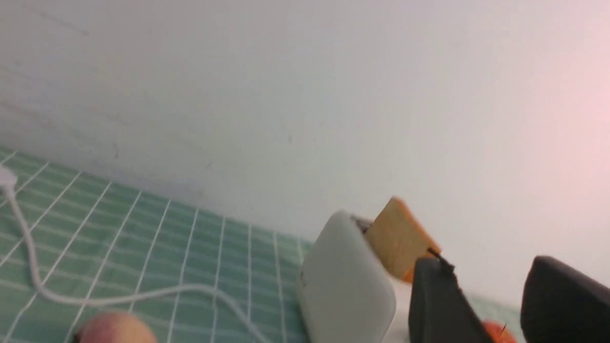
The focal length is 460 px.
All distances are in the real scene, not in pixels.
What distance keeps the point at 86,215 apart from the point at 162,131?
0.203m

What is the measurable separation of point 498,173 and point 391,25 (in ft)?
1.170

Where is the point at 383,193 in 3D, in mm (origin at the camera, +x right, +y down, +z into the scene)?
(148, 42, 870)

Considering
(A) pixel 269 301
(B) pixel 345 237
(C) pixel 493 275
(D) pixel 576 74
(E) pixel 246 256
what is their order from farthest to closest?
1. (C) pixel 493 275
2. (D) pixel 576 74
3. (E) pixel 246 256
4. (A) pixel 269 301
5. (B) pixel 345 237

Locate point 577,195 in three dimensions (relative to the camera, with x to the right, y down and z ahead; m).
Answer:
(0.535, 0.047, 0.916)

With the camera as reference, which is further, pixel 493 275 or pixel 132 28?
pixel 493 275

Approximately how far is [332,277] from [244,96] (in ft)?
1.151

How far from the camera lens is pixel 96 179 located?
0.719 metres

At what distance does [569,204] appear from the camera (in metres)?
0.925

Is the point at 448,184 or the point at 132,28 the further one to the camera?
the point at 448,184

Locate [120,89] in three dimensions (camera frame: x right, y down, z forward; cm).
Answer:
(-29.0, -12.9, 73.7)

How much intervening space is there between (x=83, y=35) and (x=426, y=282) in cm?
73.1

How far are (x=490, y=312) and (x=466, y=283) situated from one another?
0.075m

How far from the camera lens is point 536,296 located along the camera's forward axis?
10.7 centimetres

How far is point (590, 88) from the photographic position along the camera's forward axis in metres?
0.815

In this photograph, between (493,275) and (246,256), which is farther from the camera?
(493,275)

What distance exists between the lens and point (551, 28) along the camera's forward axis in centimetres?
76.0

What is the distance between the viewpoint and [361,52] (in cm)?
74.7

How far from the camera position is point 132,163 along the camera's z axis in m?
0.791

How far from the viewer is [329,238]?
589 mm

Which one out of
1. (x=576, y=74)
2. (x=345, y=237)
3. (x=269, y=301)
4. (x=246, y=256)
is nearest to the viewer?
(x=345, y=237)

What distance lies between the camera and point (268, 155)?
81.2 cm

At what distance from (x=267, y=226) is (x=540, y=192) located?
0.529 m
